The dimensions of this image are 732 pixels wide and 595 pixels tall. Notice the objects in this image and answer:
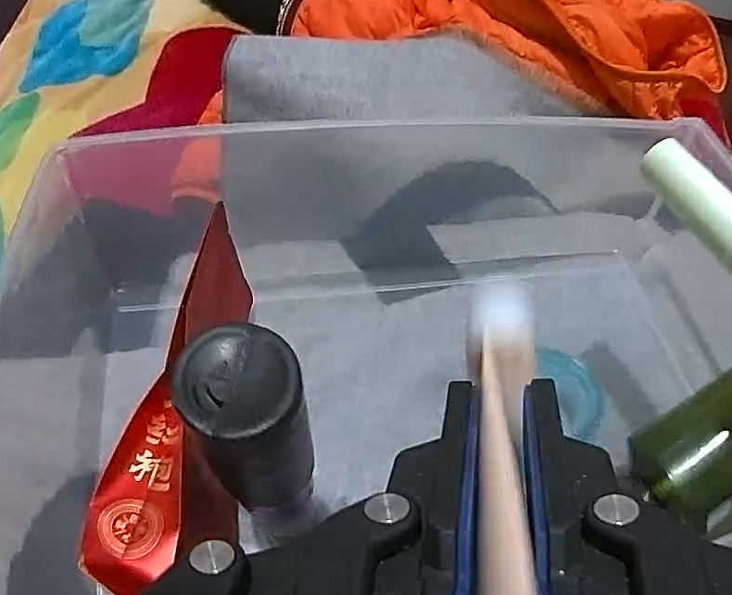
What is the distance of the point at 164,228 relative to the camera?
0.214m

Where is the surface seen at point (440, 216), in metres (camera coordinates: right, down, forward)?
(0.030, -0.032, 0.226)

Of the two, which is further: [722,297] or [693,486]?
[722,297]

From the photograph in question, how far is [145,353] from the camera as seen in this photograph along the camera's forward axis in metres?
0.216

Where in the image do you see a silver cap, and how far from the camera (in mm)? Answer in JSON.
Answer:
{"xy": [502, 445], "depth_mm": 95}

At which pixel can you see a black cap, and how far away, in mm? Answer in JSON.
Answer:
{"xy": [246, 408], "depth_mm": 103}

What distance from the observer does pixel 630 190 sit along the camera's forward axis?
0.225 metres

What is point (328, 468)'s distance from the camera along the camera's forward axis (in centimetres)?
18.9

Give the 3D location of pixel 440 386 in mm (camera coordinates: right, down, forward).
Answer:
(27, 33, 210)

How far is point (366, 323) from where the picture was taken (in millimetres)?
227

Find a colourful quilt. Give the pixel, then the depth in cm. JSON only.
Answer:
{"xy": [70, 26], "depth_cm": 47.3}

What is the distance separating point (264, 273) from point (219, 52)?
313 millimetres

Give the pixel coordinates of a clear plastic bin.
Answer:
(357, 144)

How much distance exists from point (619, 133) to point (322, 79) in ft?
0.551

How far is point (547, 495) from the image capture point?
0.082 m

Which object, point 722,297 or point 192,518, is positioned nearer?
point 192,518

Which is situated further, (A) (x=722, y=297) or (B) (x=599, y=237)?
(B) (x=599, y=237)

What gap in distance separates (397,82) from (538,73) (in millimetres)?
121

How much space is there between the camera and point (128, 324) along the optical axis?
22.4 centimetres

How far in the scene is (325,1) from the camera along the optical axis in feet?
1.274

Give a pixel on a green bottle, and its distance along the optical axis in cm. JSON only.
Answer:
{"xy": [723, 430], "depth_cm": 12.7}
